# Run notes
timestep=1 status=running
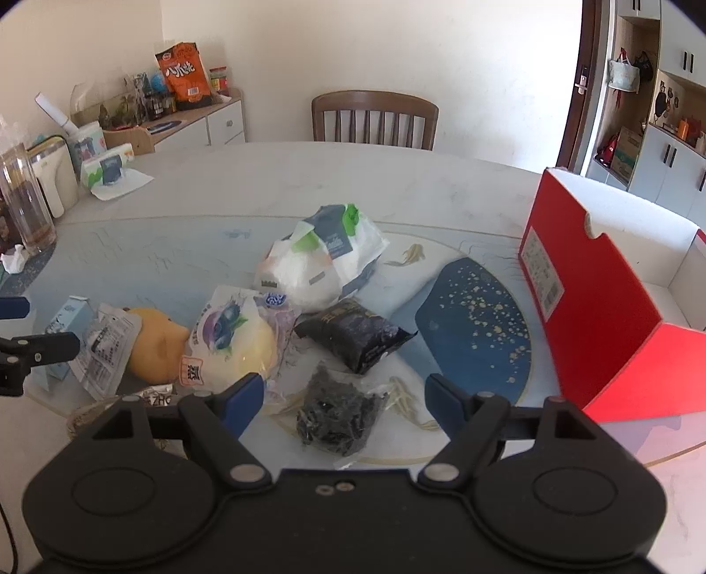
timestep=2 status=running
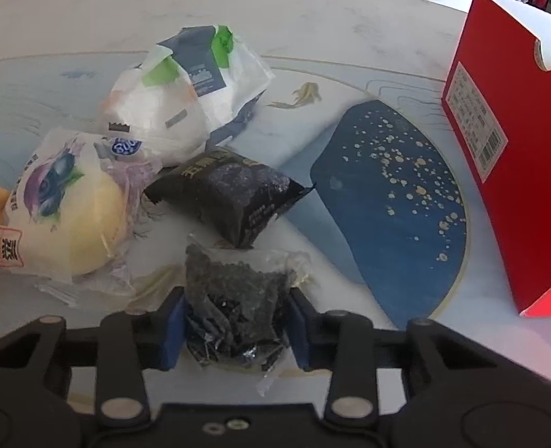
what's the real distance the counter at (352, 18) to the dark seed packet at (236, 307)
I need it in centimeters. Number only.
40.4
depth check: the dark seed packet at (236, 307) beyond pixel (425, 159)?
no
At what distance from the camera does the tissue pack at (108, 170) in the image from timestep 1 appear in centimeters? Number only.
45.9
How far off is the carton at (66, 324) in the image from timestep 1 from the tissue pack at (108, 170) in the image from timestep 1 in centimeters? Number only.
42.0
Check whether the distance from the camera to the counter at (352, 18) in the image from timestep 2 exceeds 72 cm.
no
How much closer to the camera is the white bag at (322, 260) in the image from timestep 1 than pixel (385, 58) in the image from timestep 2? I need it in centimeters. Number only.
10.9
